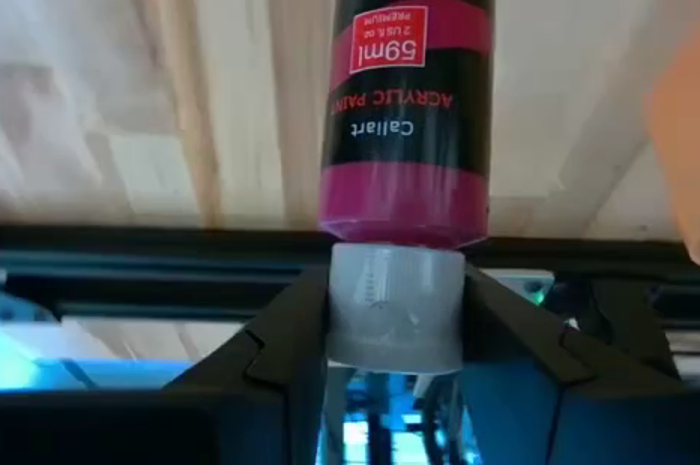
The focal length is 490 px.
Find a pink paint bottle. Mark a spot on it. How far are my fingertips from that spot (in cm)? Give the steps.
Where the fingertips would meet: at (390, 284), depth ≈ 11.0 cm
Pink paint bottle: at (406, 152), depth ≈ 8.5 cm
Forward = object depth − fingertip depth = 8.5 − 11.0 = -2.5 cm
Right of the fingertips ≈ 0.1 cm
Down from the fingertips ≈ -2.7 cm
Straight-line distance = √(forward² + right² + down²) = √((-2.5)² + 0.1² + (-2.7)²) = 3.7 cm
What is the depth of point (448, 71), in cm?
8.7
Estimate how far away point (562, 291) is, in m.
0.266
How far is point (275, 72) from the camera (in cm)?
19.2
